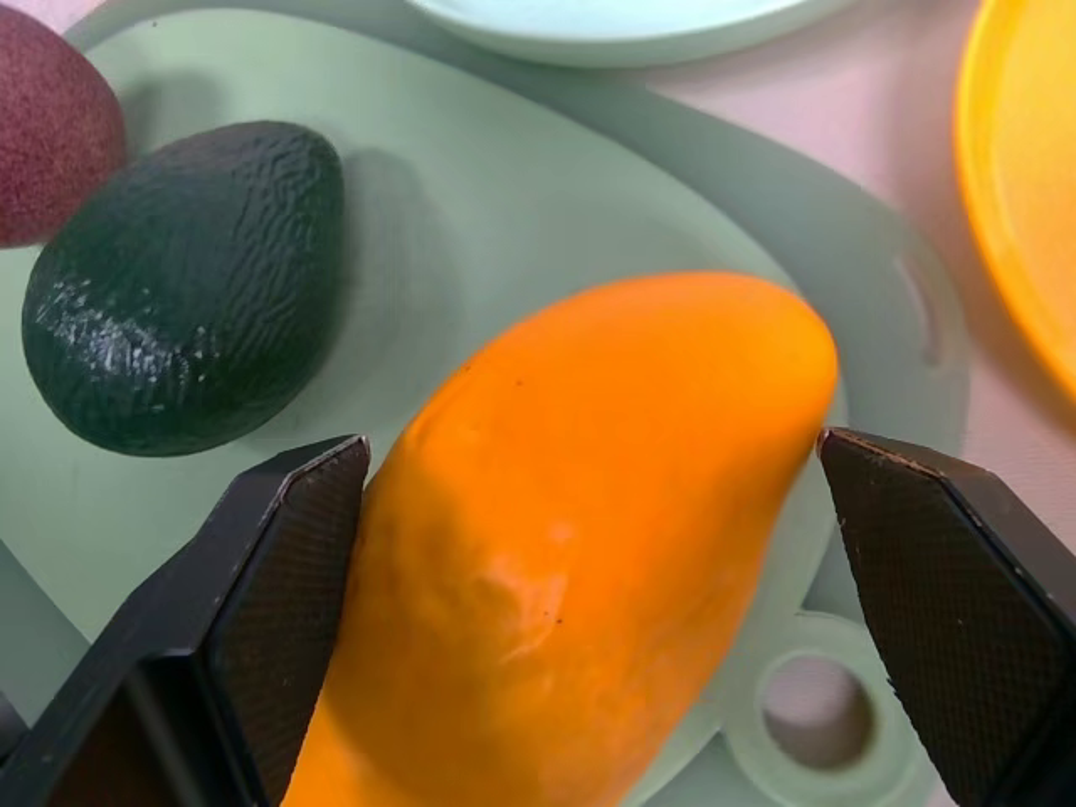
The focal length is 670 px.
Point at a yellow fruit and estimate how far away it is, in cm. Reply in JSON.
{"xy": [572, 555], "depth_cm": 7.6}
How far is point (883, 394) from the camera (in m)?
0.121
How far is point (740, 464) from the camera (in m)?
0.085
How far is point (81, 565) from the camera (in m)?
0.151
